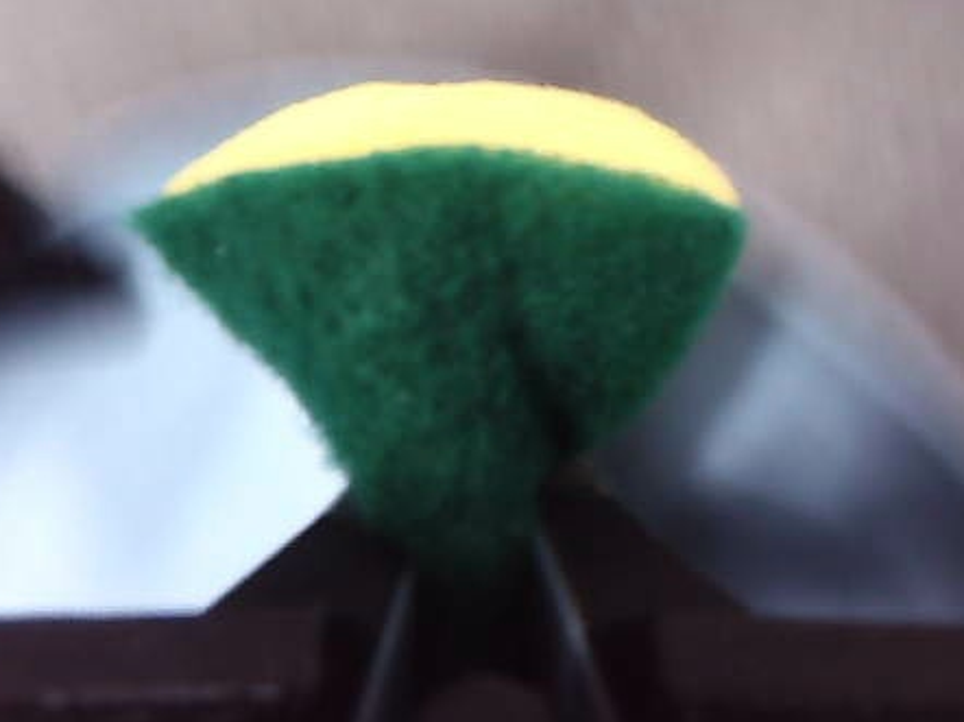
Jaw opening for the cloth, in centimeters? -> Around 4.7 centimetres.
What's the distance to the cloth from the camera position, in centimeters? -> Around 8.7 centimetres.
